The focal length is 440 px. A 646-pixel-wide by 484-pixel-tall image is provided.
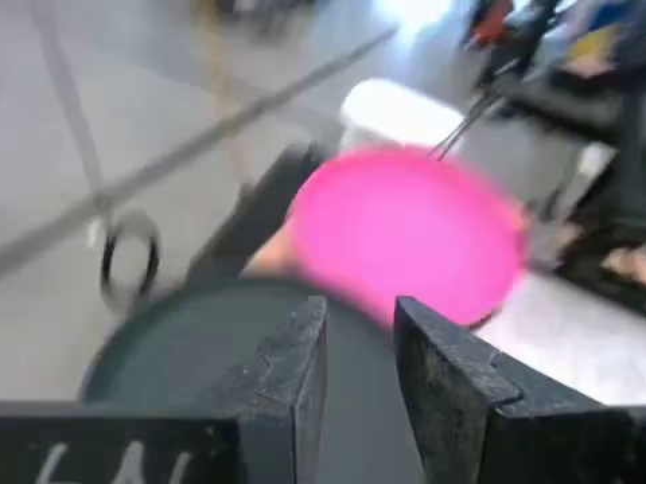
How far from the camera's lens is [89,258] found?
4.878ft

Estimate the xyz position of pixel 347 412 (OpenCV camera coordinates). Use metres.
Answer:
(0.016, 0.110, 0.281)

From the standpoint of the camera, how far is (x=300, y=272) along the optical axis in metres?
0.353

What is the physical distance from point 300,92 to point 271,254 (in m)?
2.406

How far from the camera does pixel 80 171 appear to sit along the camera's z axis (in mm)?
1753

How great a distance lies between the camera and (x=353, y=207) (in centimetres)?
37.6

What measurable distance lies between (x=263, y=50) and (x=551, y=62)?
238.2cm

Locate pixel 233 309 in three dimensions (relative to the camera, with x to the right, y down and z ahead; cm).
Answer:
(-6.9, 5.2, 33.4)

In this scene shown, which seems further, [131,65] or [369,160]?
[131,65]

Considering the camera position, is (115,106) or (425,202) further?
(115,106)

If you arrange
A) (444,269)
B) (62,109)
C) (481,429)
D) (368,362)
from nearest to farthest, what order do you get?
1. (481,429)
2. (368,362)
3. (444,269)
4. (62,109)

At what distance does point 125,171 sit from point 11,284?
63.8 cm

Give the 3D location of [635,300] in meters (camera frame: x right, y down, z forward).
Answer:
(0.460, 0.086, 0.634)

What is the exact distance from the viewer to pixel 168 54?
2.637m

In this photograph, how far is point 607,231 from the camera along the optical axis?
62.8 cm

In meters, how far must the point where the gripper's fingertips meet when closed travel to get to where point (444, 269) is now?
0.267

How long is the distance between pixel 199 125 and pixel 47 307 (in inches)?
45.83

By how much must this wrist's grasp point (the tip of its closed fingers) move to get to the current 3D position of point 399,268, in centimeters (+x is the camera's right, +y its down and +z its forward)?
(5.2, 0.1, 24.6)

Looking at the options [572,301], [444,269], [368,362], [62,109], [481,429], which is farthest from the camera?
[62,109]

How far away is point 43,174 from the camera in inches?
67.14

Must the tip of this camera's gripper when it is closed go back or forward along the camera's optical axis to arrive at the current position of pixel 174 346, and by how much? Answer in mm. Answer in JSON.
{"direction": "forward", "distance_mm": 202}

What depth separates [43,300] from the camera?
1.338 m

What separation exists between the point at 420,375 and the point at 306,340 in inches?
0.95

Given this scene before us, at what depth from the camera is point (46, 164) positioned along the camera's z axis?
1.747m

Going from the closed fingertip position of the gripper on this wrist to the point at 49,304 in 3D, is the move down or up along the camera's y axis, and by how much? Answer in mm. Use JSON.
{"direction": "down", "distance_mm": 173}

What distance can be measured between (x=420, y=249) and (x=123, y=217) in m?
1.532

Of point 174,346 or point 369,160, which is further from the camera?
point 369,160
